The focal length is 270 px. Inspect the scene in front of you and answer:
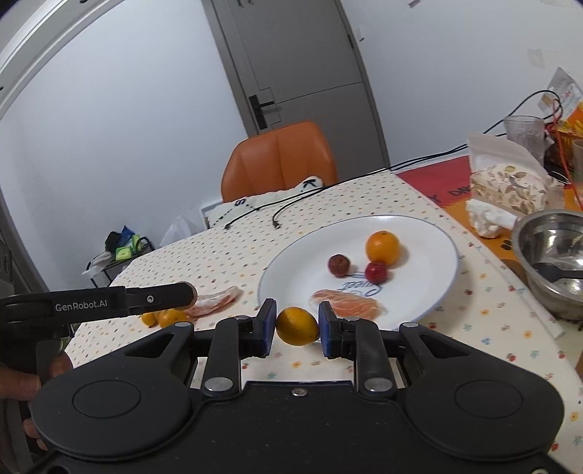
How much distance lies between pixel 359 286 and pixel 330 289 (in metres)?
0.033

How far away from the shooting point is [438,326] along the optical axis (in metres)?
0.207

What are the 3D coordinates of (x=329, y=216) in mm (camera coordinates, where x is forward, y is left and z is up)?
(488, -53, 45)

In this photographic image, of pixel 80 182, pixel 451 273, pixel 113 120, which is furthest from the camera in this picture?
pixel 80 182

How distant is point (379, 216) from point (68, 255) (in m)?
2.714

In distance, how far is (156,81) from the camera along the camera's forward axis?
1.424 m

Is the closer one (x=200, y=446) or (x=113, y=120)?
(x=200, y=446)

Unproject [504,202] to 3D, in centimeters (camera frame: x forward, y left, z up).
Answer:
(29.1, -27.7, 5.1)

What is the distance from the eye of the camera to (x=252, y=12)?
4.239ft

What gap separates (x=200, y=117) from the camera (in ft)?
5.185

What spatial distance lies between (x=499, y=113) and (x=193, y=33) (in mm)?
1794

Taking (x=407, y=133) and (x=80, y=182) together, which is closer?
(x=407, y=133)

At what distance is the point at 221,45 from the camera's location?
137.2cm

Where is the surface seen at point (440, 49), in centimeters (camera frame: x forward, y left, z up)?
(74.3, -53.7, 73.2)

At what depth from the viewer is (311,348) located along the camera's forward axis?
9.33 inches

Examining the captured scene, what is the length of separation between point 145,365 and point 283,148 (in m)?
1.011

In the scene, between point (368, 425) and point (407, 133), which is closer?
point (368, 425)

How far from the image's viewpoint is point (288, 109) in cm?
161.3

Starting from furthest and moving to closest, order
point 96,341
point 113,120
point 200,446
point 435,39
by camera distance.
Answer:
point 113,120 → point 435,39 → point 96,341 → point 200,446

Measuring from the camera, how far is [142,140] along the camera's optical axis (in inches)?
62.20

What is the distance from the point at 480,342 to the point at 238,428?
0.211m

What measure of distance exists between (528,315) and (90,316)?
0.319 meters

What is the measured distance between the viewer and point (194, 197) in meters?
1.799
